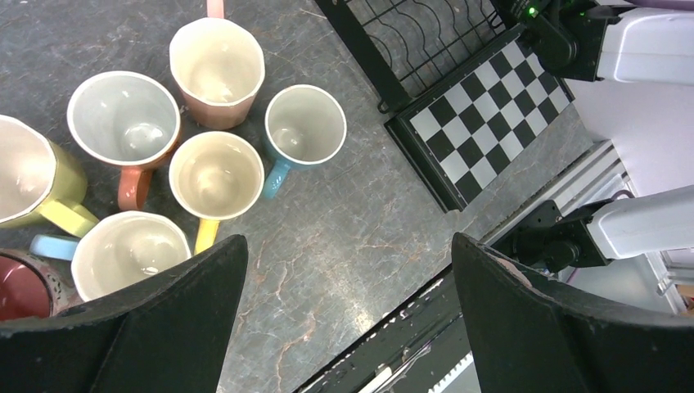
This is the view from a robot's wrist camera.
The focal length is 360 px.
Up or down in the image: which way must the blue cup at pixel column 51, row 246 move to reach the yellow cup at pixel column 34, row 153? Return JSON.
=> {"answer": "up"}
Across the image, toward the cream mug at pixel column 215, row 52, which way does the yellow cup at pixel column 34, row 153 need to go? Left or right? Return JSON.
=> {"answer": "right"}
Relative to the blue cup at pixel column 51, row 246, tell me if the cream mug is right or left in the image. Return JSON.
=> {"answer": "right"}
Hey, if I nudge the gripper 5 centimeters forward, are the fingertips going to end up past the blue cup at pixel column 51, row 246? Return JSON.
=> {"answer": false}
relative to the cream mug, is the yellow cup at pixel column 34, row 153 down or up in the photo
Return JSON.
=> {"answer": "down"}
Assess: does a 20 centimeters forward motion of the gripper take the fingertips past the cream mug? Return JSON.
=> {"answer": false}
